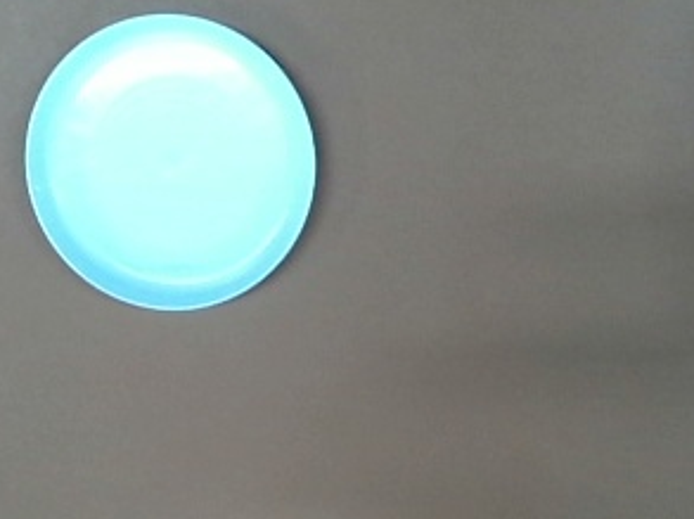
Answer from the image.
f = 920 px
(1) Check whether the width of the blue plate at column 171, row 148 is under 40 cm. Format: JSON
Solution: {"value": true}
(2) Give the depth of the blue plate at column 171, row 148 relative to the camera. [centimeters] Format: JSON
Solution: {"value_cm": 58.9}
